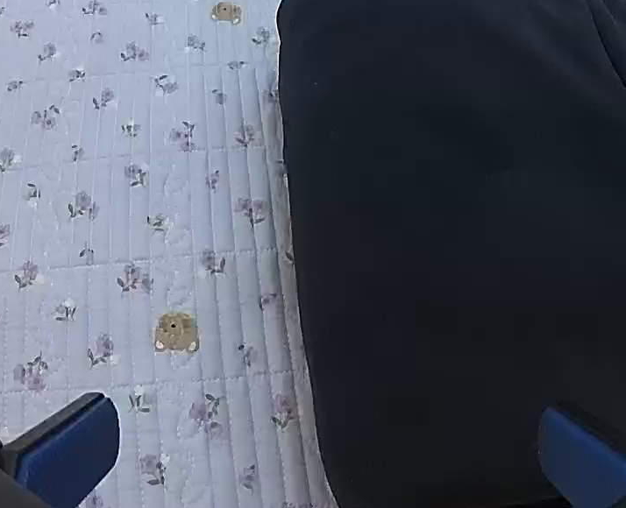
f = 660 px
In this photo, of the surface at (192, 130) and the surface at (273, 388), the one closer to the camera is the surface at (273, 388).
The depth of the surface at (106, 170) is 0.332 m.
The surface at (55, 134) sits 0.342 m from the camera.
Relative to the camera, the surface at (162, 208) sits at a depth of 0.324 m.
